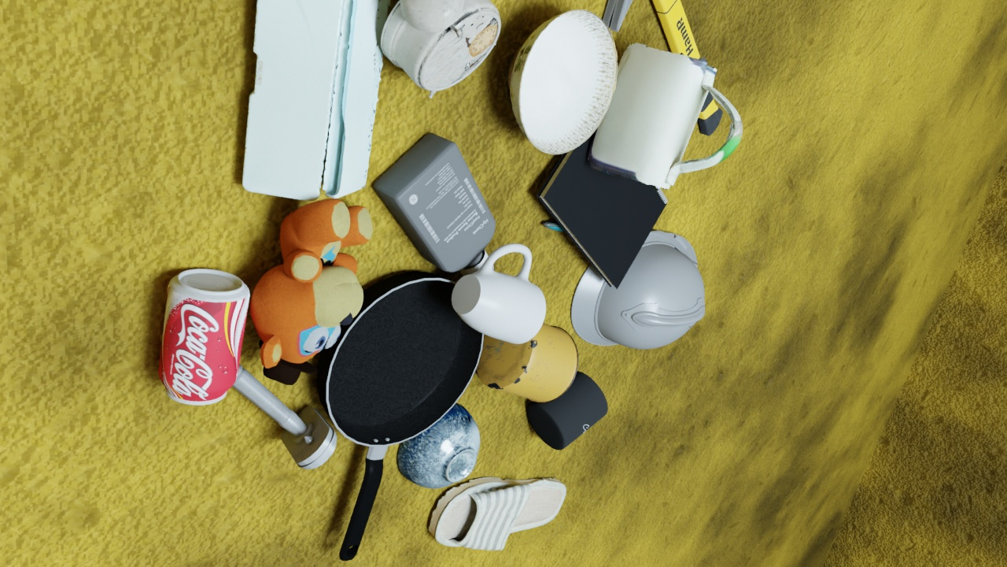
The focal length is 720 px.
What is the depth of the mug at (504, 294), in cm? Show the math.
Edges: (511, 243), (511, 343)
True size ≈ 10.8 cm
Apparent size = 343 - 243 = 100 px
Distance from the camera = focal length · true size / apparent size = 720 · 10.8 / 100 = 77.8 cm
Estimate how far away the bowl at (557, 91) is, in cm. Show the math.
Edges: (563, 12), (563, 153)
True size ≈ 14.9 cm
Apparent size = 153 - 12 = 141 px
Distance from the camera = focal length · true size / apparent size = 720 · 14.9 / 141 = 76.1 cm
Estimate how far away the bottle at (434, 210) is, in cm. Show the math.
Edges: (401, 155), (479, 262)
True size ≈ 14.0 cm
Apparent size = √((479 - 401)² + (262 - 155)²) = 132 px
Distance from the camera = focal length · true size / apparent size = 720 · 14.0 / 132 = 76.4 cm
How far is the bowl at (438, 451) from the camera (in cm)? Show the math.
Edges: (402, 475), (475, 422)
True size ≈ 11.4 cm
Apparent size = √((475 - 402)² + (475 - 422)²) = 90 px
Distance from the camera = focal length · true size / apparent size = 720 · 11.4 / 90 = 91.2 cm
